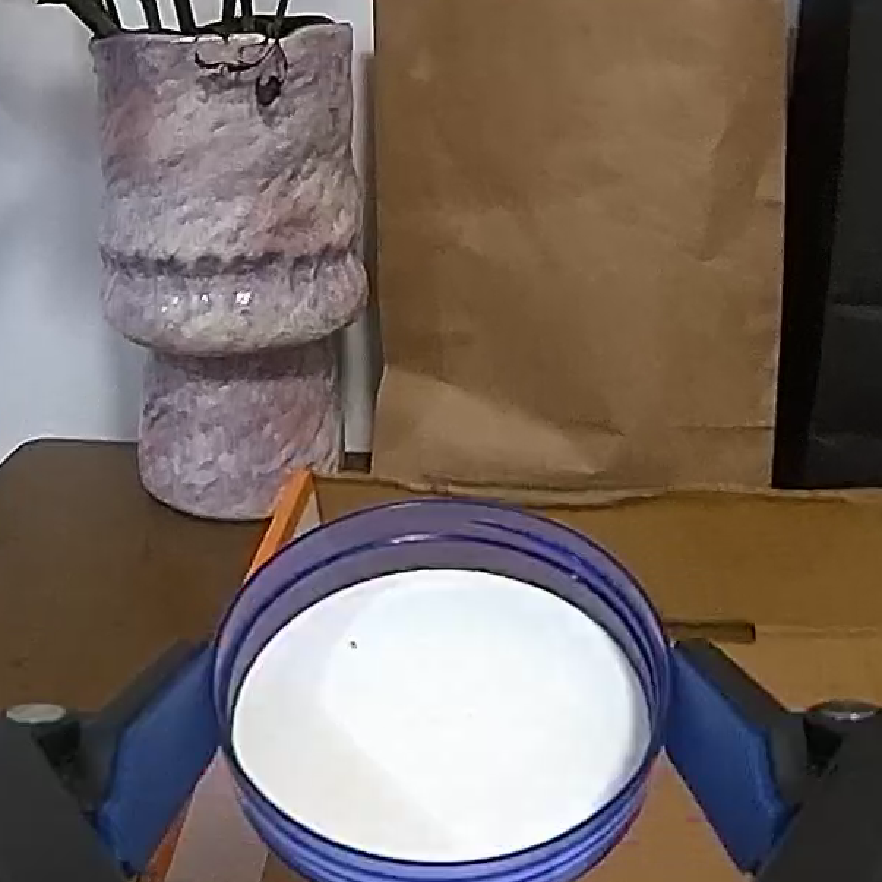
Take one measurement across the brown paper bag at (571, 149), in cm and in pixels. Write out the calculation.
Real span ≈ 20.3 cm
Endpoints: (375, 146), (781, 154)
Span in pixels = √((781 - 375)² + (154 - 146)²) = 406 px
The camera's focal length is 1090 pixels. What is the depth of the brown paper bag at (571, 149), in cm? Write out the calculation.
Depth = focal length · real span / span in pixels = 1090 · 20.3 / 406 = 54.5 cm
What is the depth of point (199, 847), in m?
0.259
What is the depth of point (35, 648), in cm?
43.1
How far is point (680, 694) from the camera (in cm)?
13.4
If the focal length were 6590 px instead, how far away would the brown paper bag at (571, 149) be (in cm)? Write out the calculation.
Depth = focal length · real span / span in pixels = 6590 · 20.3 / 406 = 329.5 cm
